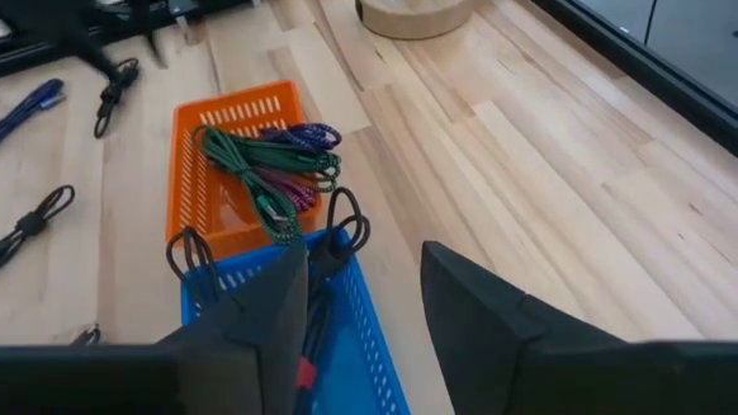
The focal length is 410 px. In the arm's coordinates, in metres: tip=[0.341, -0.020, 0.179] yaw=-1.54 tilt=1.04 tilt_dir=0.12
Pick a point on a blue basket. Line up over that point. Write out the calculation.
Blue basket: at (355, 388)
Going straight down, the gripper lands at: (388, 386)
Offset right in the picture ~ -0.023 m
Offset up in the picture ~ 0.011 m
Picture right, in the arm's axes = (cos(yaw), sin(yaw)) = (cos(-1.54), sin(-1.54)) = (0.031, -1.000)
Picture up, in the arm's axes = (-sin(yaw), cos(yaw)) = (1.000, 0.031)
Move = offset right * picture right + offset up * picture up = -0.023 * (0.031, -1.000) + 0.011 * (1.000, 0.031) = (0.010, 0.023) m
New position = tip + move = (0.341, -0.020) + (0.010, 0.023) = (0.351, 0.003) m
Distance to move = sqrt(0.010**2 + 0.023**2) = 0.025 m
Lined up already (within 0.02 m)? 0.025 >= 0.02, so no
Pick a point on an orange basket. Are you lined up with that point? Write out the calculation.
Orange basket: at (209, 206)
Going straight down, the gripper lands at: (388, 386)
Offset right in the picture ~ -0.145 m
Offset up in the picture ~ 0.160 m
Picture right, in the arm's axes = (cos(yaw), sin(yaw)) = (cos(-1.54), sin(-1.54)) = (0.031, -1.000)
Picture up, in the arm's axes = (-sin(yaw), cos(yaw)) = (1.000, 0.031)
Move = offset right * picture right + offset up * picture up = -0.145 * (0.031, -1.000) + 0.160 * (1.000, 0.031) = (0.156, 0.150) m
New position = tip + move = (0.341, -0.020) + (0.156, 0.150) = (0.497, 0.130) m
Distance to move = sqrt(0.156**2 + 0.150**2) = 0.216 m
Lined up (within 0.02 m)? 0.216 >= 0.02, so no
